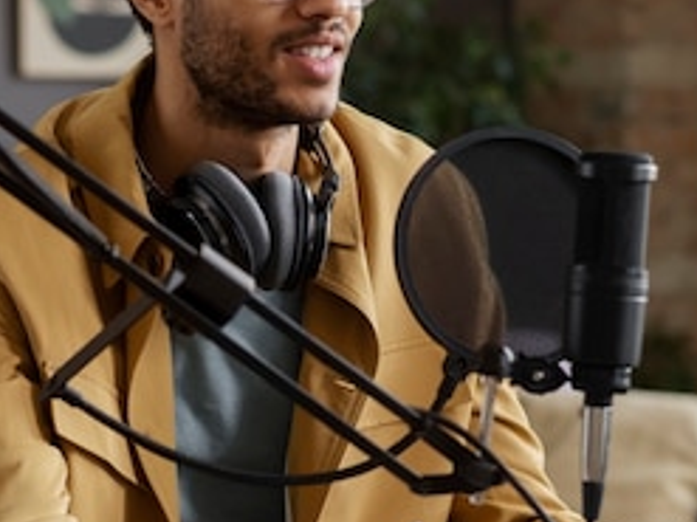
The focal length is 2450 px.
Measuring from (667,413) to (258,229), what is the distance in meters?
2.66

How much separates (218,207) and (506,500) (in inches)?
15.8

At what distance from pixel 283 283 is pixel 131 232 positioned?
0.42 feet

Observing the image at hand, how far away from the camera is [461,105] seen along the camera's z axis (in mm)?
6025

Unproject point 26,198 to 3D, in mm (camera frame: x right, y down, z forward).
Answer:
(-147, -28, 1114)

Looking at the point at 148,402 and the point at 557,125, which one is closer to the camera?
the point at 148,402

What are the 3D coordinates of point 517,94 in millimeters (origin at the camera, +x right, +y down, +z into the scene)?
(434, -426, 6281)

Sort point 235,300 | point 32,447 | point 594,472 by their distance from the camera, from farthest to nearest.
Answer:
point 32,447 > point 594,472 > point 235,300

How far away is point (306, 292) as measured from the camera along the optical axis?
202 centimetres

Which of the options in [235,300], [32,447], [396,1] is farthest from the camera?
[396,1]

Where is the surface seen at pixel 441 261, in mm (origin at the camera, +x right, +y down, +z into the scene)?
(52, 0, 1371)

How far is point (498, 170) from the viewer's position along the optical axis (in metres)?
1.34

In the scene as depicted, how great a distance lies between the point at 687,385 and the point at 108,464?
4103 mm

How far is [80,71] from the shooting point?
6086 mm

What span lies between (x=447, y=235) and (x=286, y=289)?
0.65 metres

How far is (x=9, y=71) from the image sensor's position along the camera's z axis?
605 centimetres

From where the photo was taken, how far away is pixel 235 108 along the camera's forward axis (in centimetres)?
198

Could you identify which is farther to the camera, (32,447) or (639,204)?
(32,447)

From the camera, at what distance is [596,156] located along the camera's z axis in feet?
4.22

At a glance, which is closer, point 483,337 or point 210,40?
point 483,337

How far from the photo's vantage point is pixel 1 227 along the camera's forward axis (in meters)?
1.88

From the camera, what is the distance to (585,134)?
631 cm

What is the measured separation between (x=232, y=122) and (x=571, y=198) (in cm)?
73
